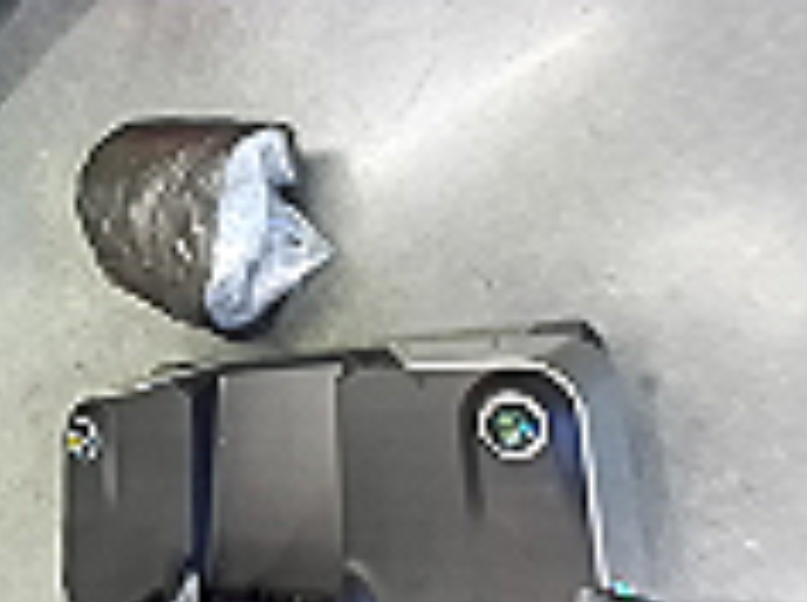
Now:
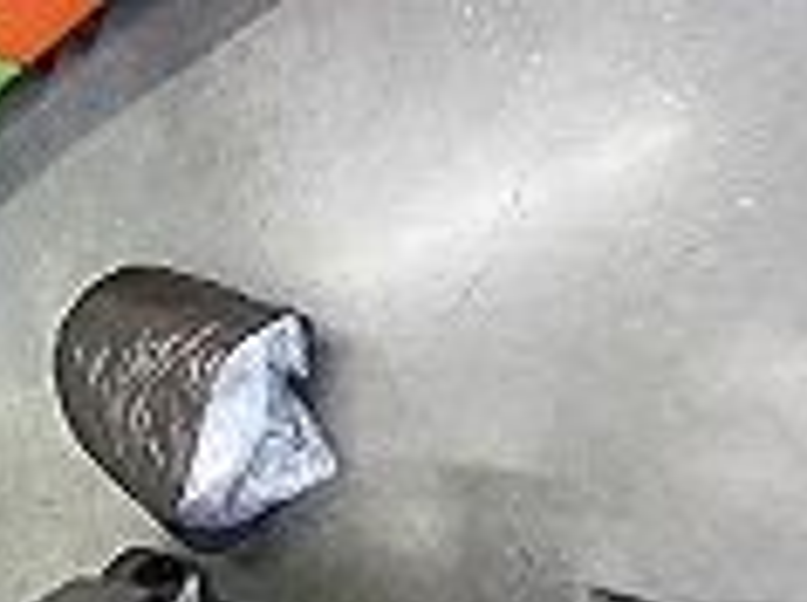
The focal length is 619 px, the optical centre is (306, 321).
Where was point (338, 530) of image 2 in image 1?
[338, 309]
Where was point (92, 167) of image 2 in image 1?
[74, 61]
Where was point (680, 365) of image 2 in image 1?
[588, 102]
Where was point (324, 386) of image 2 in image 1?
[312, 194]
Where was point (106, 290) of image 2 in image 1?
[113, 142]
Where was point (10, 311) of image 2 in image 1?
[15, 209]
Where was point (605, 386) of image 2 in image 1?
[534, 134]
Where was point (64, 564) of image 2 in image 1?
hidden
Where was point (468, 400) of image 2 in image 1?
[430, 174]
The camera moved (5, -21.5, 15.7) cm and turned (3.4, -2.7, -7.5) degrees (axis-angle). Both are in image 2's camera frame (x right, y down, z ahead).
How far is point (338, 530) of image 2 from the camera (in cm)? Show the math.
In image 1: (338, 309)
Lens distortion: small
Corrected for the turn = (338, 309) rotated by (-3.4, 2.7, 7.5) degrees = (366, 352)
Shift in y = 352 - 530 = -178 px
Pixels from centre = 352 - 321 = 31 px
Depth = (focal length * move down - pixels from centre * move ahead) / shift = (619 * (-21.5) - 31 * 15.7) / (-178) = (-13308.5 - 486.7) / (-178) = -13795.2 / (-178) = 77.5 cm
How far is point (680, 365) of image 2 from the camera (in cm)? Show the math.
In image 1: (588, 102)
Lens distortion: small
Corrected for the turn = (588, 102) rotated by (-3.4, 2.7, 7.5) degrees = (643, 178)
Shift in y = 178 - 365 = -187 px
Pixels from centre = 178 - 321 = -143 px
Depth = (focal length * move down - pixels from centre * move ahead) / shift = (619 * (-21.5) - (-143) * 15.7) / (-187) = (-13308.5 - (-2245.1)) / (-187) = -11063.4 / (-187) = 59.2 cm
